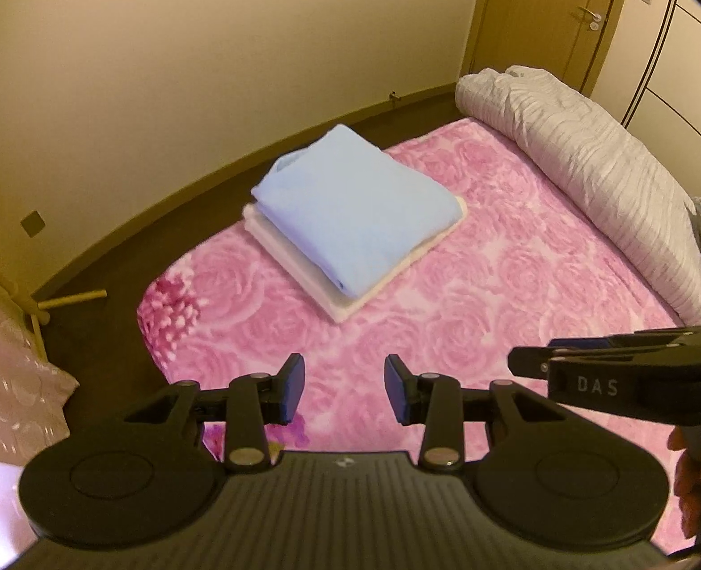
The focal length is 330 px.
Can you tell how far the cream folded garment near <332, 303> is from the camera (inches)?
17.2 in, roughly.
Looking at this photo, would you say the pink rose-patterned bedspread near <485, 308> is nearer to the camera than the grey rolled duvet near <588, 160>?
Yes.
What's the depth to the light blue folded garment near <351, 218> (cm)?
The depth is 43.9 cm.
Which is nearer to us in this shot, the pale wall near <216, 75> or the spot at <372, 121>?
The nearer one is the pale wall near <216, 75>.
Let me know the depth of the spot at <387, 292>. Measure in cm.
It's roughly 49.0 cm from the lens.
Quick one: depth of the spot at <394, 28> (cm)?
It's roughly 126.4 cm from the lens.
